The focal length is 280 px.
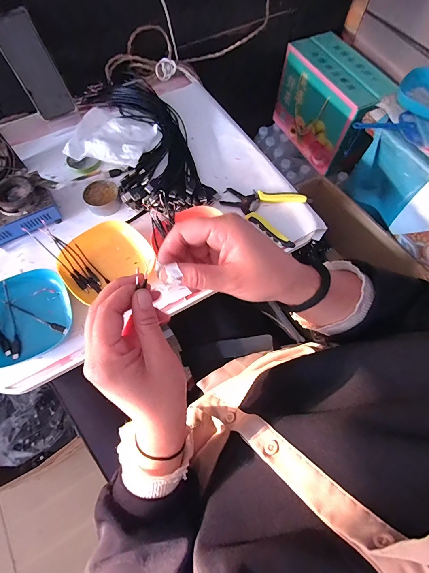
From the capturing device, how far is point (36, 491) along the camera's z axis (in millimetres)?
801

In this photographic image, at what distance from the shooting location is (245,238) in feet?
0.74

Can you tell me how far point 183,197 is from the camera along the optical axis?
1.632ft

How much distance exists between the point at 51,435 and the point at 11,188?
0.55 meters

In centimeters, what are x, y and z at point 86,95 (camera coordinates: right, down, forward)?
(-29.5, -43.9, 63.4)

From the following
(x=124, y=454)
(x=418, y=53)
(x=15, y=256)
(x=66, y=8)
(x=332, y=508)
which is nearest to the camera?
(x=332, y=508)

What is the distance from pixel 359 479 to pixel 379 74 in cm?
95.8

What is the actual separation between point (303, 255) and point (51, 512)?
1.02 metres

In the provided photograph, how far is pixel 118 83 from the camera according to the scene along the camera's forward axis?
0.65m

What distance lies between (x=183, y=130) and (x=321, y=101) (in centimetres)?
45.2

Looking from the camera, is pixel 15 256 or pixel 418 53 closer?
pixel 15 256

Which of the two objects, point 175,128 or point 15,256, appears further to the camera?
point 175,128

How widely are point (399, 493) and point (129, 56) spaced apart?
0.84 metres

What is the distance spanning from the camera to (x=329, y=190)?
77.9 centimetres

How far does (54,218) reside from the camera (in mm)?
498

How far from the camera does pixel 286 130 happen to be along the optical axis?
38.26 inches

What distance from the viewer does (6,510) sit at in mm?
746

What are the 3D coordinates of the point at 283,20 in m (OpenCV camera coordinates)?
(0.190, -0.730, 0.761)

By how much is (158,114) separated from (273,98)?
547mm

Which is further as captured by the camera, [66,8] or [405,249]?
[405,249]

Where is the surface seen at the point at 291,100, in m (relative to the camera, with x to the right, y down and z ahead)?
(0.248, -0.600, 0.893)

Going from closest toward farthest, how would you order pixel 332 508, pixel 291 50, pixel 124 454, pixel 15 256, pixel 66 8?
1. pixel 332 508
2. pixel 124 454
3. pixel 15 256
4. pixel 66 8
5. pixel 291 50

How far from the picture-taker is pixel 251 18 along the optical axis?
667 mm
